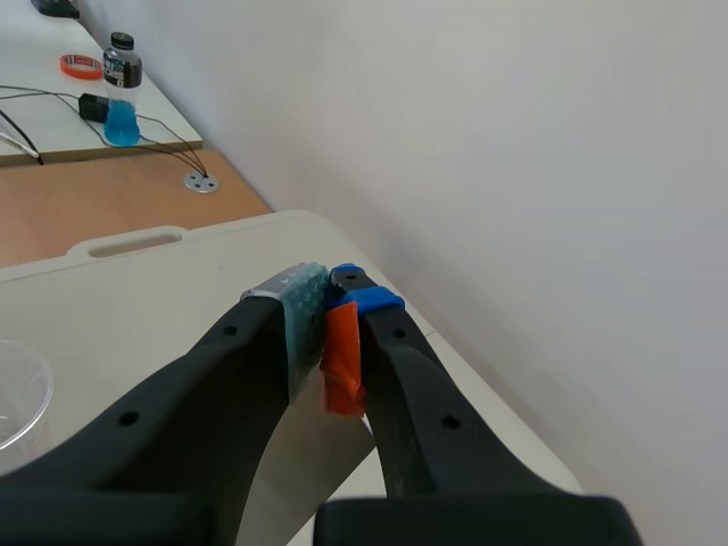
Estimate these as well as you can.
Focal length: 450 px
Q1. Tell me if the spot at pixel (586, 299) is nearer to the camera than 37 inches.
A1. Yes.

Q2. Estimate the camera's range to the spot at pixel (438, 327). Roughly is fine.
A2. Somewhere near 30 inches.

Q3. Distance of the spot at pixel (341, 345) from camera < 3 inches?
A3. No.

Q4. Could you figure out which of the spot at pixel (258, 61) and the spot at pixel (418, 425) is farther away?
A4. The spot at pixel (258, 61), by depth.

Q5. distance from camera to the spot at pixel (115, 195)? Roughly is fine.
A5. It's roughly 34 inches from the lens.

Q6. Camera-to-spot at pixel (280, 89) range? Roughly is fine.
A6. Close to 34 inches.

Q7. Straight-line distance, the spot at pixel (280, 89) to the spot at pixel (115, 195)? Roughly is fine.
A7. It's about 15 inches.

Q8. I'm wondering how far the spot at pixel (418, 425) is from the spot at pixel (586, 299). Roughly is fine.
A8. Close to 23 inches.

